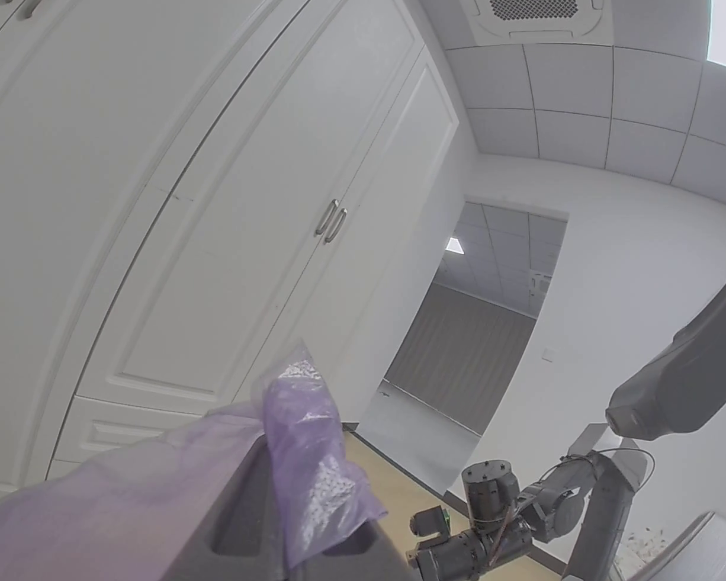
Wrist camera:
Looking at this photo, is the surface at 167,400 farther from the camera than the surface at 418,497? No
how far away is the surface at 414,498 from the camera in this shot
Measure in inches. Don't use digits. Seventy-four inches
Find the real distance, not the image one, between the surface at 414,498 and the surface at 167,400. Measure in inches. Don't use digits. Seventy-six inches
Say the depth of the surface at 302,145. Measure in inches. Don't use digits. Twenty-six inches
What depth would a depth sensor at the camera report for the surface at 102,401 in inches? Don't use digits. Eighteen inches
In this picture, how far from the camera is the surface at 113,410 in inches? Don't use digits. Nineteen inches
